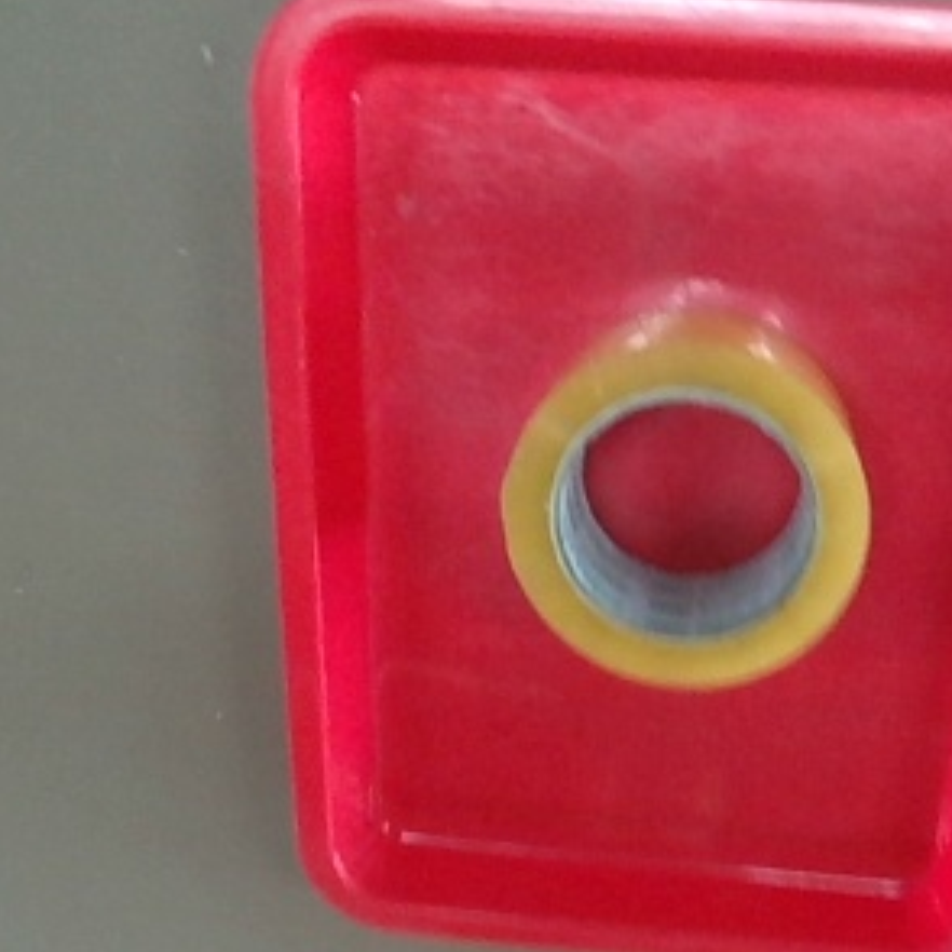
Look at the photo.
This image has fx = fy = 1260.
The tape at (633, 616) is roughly 11 centimetres across.
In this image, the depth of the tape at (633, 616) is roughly 41 centimetres.
